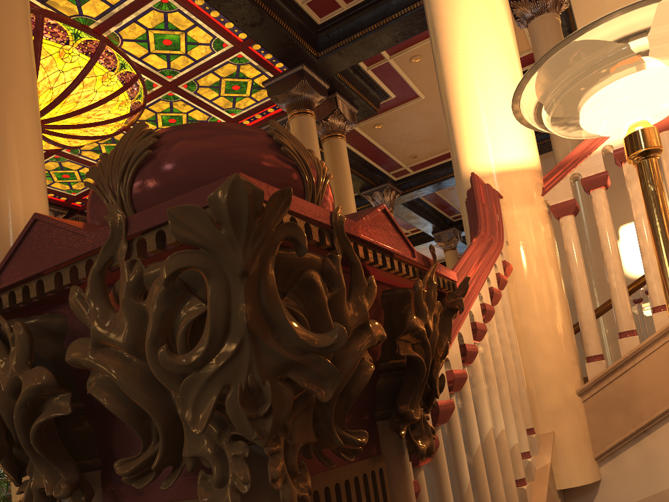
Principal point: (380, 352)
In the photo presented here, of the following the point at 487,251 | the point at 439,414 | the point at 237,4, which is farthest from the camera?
the point at 237,4

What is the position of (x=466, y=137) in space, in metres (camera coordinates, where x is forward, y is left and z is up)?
(2.28, -0.34, 0.86)

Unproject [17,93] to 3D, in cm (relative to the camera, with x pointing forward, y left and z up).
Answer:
(383, 246, 175)

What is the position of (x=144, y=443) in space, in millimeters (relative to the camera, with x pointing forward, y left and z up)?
(488, 200, -78)

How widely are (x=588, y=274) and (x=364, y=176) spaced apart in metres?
6.32

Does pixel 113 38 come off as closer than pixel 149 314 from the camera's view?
No

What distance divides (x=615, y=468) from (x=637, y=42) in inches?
57.7

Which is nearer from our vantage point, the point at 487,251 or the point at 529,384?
the point at 487,251

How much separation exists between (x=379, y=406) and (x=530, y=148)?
187 cm

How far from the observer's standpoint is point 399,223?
15.0 m

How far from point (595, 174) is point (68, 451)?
209 centimetres

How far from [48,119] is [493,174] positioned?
7112 mm

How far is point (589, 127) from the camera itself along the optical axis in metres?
1.48

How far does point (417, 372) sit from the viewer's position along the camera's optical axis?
2.19 feet

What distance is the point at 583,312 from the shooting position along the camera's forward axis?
218 cm

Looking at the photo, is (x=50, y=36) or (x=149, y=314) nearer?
(x=149, y=314)

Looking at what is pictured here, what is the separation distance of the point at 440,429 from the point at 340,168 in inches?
297

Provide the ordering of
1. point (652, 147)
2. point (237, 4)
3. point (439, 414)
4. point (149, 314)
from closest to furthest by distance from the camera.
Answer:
point (149, 314) → point (439, 414) → point (652, 147) → point (237, 4)

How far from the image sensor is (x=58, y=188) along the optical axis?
10059mm

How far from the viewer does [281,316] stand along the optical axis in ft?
1.45

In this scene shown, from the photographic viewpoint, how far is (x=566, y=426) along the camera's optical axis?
2.09 meters

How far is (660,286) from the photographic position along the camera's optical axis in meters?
2.07

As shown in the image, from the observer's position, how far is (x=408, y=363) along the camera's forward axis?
67cm
